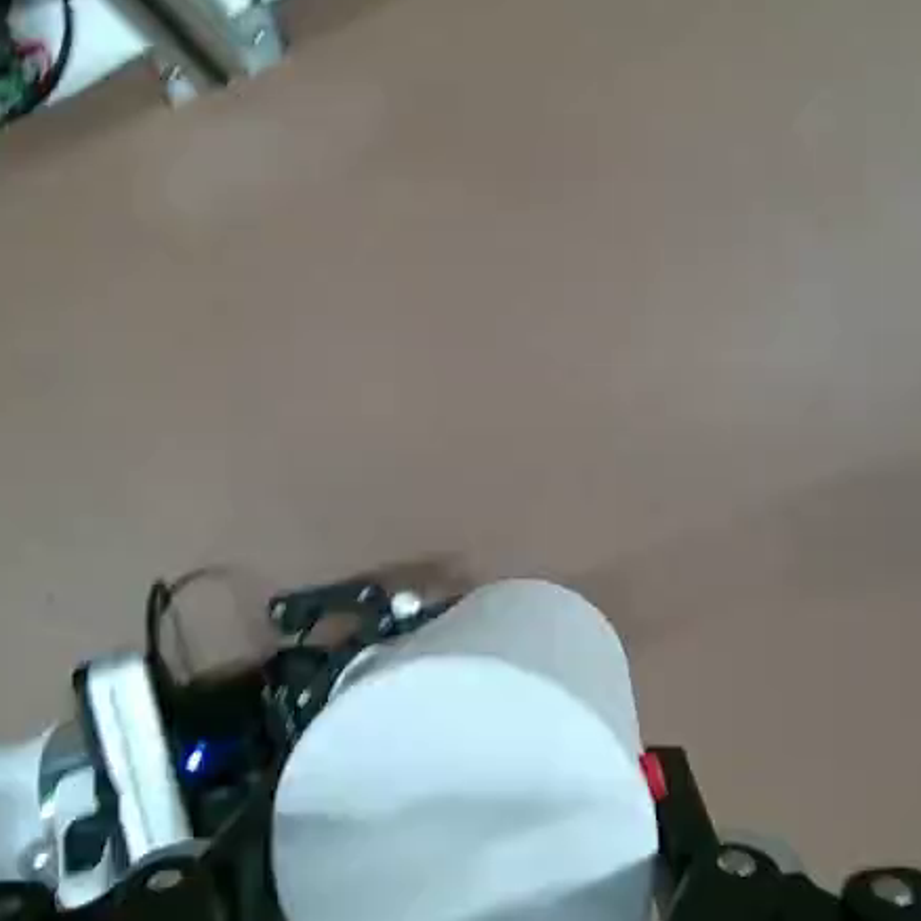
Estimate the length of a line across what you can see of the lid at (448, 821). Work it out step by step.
Actual size: about 5.5 cm
Opposite edges: (276, 821), (655, 821)
Apparent size = 655 - 276 = 379 px
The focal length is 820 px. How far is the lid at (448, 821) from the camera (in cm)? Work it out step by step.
Distance from the camera = focal length * actual size / apparent size = 820 * 5.5 / 379 = 11.9 cm
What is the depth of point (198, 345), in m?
0.510
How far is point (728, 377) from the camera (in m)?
0.484
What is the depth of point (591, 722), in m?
0.115
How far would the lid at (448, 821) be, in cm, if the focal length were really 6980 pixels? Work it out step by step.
Distance from the camera = focal length * actual size / apparent size = 6980 * 5.5 / 379 = 101.3 cm
